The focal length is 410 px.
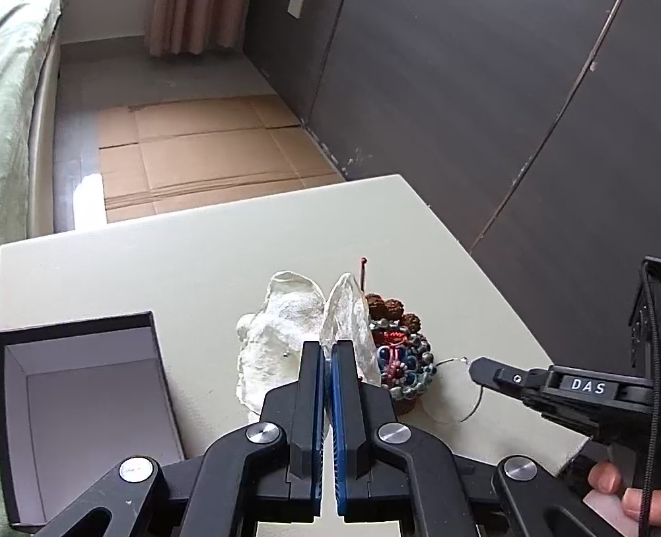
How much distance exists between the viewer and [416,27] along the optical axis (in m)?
0.801

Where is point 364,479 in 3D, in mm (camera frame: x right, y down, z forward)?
(7, 42, 74)

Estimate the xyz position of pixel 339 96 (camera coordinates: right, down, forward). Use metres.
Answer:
(0.026, -0.502, 1.115)

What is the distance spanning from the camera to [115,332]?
216 mm

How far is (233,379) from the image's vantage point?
269 millimetres

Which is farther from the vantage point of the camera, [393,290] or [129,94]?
[129,94]

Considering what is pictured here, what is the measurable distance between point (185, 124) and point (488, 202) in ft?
3.084

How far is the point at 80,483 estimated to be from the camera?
182 millimetres

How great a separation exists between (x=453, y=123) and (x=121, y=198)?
2.654 ft

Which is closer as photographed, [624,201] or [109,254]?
[109,254]

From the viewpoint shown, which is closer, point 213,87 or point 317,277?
point 317,277

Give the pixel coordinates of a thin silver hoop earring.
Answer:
(457, 399)

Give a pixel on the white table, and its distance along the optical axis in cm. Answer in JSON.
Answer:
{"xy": [163, 271], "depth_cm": 30.9}

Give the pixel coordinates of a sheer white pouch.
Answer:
[278, 343]

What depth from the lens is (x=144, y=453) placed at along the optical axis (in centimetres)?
21.4

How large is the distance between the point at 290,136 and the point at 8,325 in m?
1.142

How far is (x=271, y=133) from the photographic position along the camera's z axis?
4.119ft

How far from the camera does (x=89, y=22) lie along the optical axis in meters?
1.197

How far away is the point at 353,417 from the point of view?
87 millimetres

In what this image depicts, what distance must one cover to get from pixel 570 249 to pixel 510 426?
468 millimetres

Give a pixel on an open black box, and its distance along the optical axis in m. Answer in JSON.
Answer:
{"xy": [84, 403], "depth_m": 0.219}
